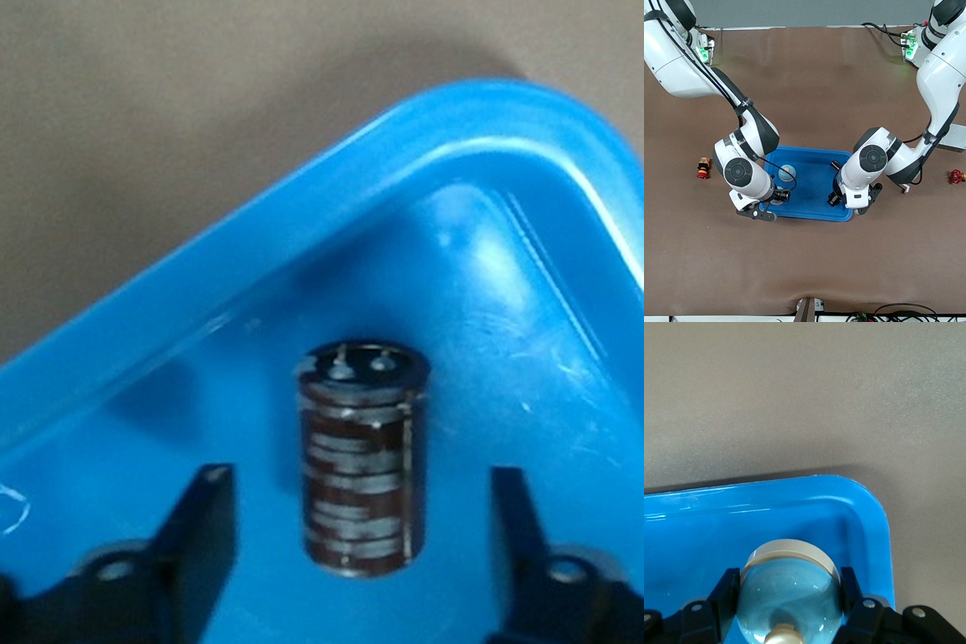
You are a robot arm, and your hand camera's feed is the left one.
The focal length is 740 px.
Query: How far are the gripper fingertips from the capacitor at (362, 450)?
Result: 28 mm
